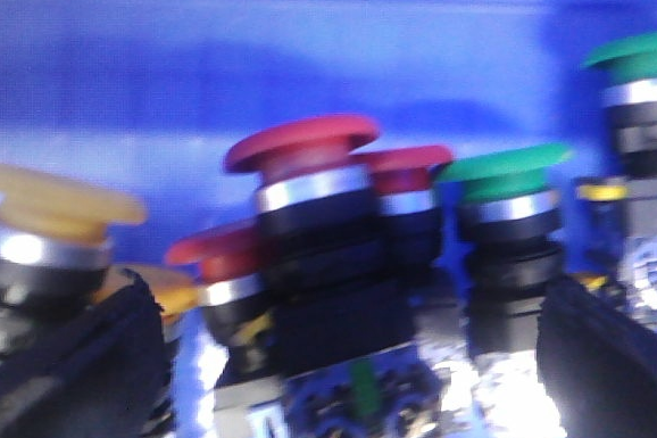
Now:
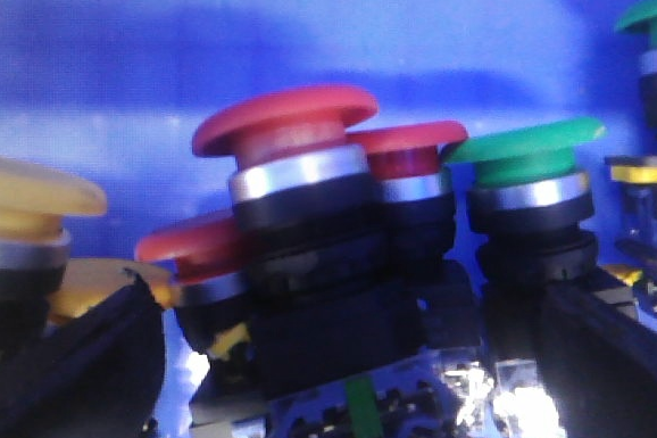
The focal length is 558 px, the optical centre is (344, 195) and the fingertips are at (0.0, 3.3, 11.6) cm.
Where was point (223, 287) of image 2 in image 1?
[245, 285]
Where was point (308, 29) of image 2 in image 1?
[317, 62]
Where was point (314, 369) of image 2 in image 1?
[325, 353]
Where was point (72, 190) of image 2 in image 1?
[120, 200]
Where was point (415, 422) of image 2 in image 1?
[408, 399]
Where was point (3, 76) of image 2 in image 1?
[43, 101]
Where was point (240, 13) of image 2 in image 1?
[256, 48]
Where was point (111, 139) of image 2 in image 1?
[141, 157]
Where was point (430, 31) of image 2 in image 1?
[422, 66]
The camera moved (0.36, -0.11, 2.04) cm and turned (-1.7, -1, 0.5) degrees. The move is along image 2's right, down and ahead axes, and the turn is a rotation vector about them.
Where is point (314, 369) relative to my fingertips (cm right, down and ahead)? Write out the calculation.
Match in image 1: (325, 353)
Lens distortion: small
Corrected for the turn = (325, 353) rotated by (1.7, 1, -0.5) degrees = (336, 335)
Shift in y = 335 - 369 = -34 px
Pixels from centre = 335 - 195 = 140 px
Depth = (focal length × move down - pixels from centre × move ahead) / shift = (558 × (-0.11) - 140 × 2.04) / (-34) = (-61.38 - 285.6) / (-34) = -346.98 / (-34) = 10.2 cm
Right of the camera = (x - centre x) × depth / focal length = (314 - 344) × 10.2 / 558 = -0.5 cm
Down from the camera = (y - centre y) × depth / focal length = (369 - 195) × 10.2 / 558 = 3.2 cm
From the fingertips = (right, down, depth) - fingertips = (-0.5, 3.2, 10.2) - (0.0, 3.3, 11.6) = (-0.5, -0.1, -1.4) cm
Is that point where the fingertips would close? yes
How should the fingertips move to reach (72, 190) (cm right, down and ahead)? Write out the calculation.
Match in image 1: (120, 200)
Lens distortion: small
Corrected for the turn = (120, 200) rotated by (1.7, 1, -0.5) degrees = (131, 185)
Shift in x = 131 - 72 = 59 px
Pixels from centre = 131 - 344 = -213 px
Depth = (focal length × move right - pixels from centre × move ahead) / shift = (558 × 0.36 - (-213) × 2.04) / 59 = (200.88 - (-434.52)) / 59 = 635.4 / 59 = 10.8 cm
Right of the camera = (x - centre x) × depth / focal length = (72 - 344) × 10.8 / 558 = -5.3 cm
Down from the camera = (y - centre y) × depth / focal length = (190 - 195) × 10.8 / 558 = -0.1 cm
From the fingertips = (right, down, depth) - fingertips = (-5.3, -0.1, 10.8) - (0.0, 3.3, 11.6) = (-5.3, -3.4, -0.8) cm
Is that point where the fingertips would close? no
